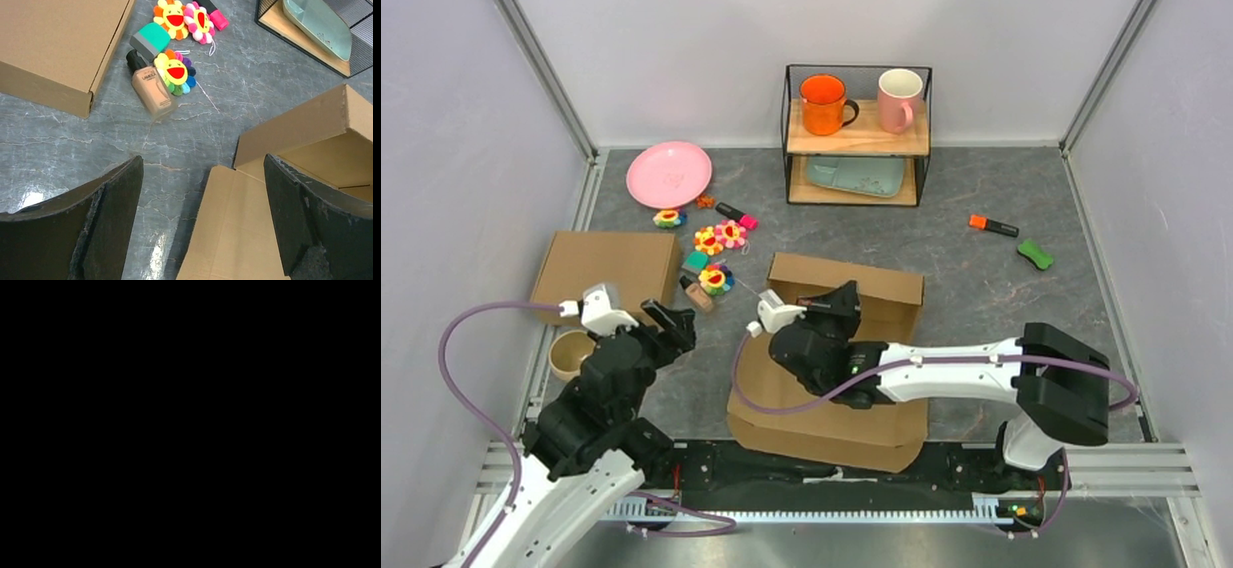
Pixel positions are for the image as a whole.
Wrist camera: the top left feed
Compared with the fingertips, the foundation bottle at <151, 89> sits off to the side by 7.1 cm to the left.
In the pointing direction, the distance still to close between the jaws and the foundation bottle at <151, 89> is 17.1 cm.
